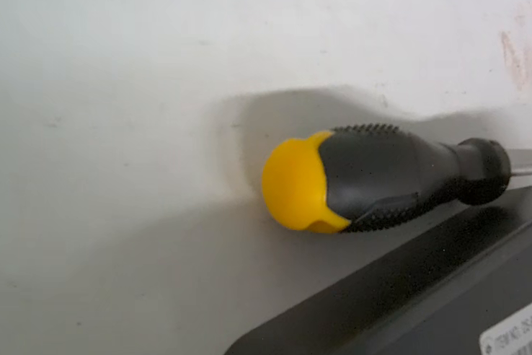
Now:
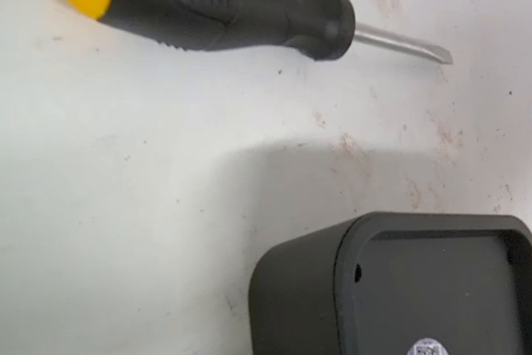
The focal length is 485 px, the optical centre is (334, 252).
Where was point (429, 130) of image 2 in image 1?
out of view
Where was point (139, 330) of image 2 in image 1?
out of view
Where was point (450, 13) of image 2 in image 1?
out of view
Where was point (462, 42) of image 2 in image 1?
out of view
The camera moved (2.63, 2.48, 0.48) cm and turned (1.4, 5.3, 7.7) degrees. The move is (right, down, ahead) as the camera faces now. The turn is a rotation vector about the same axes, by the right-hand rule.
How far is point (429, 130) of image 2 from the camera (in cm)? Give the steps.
Same point in image 1: out of view, so can't triangulate
Depth by eye ~ 20.6 cm
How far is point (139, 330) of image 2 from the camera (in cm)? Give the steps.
Same point in image 1: out of view, so can't triangulate
Depth by eye ~ 11.8 cm
